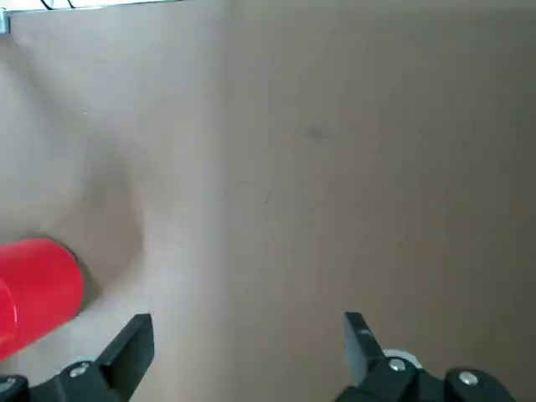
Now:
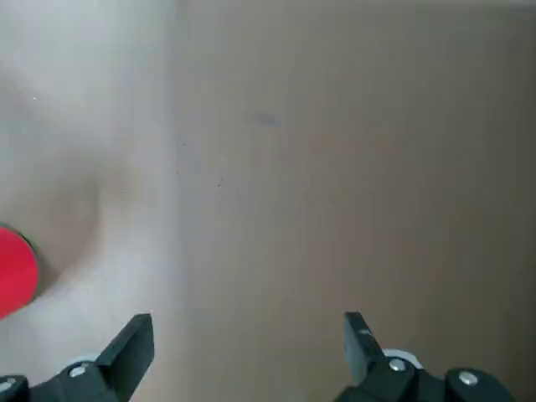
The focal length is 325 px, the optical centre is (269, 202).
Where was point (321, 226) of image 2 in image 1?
[373, 242]
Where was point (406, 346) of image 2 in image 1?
hidden
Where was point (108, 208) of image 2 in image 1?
[152, 221]
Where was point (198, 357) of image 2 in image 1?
[242, 377]
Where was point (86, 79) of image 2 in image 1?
[133, 90]
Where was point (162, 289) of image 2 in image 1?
[206, 305]
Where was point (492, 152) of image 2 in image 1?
out of view
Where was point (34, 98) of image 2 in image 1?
[82, 110]
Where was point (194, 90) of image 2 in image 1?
[241, 100]
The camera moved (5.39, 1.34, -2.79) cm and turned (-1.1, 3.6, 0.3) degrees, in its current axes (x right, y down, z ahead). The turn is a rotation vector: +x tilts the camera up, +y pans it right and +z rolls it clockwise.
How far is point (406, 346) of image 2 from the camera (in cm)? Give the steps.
Match in image 1: hidden, so can't triangulate
Estimated depth ≈ 66.6 cm
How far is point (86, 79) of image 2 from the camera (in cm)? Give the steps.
Match in image 1: (133, 90)
Lens distortion: small
With the camera's turn undone = (133, 90) rotated by (1.1, -3.6, -0.3) degrees = (107, 80)
Disparity in x = 107 - 86 = 21 px
Pixels from centre = 107 - 269 = -162 px
Depth = (focal length * move right - pixels from centre * move ahead) / disparity = (325 * 5.39 - (-162) * (-2.79)) / 21 = (1751.75 - 451.98) / 21 = 1299.77 / 21 = 61.9 cm
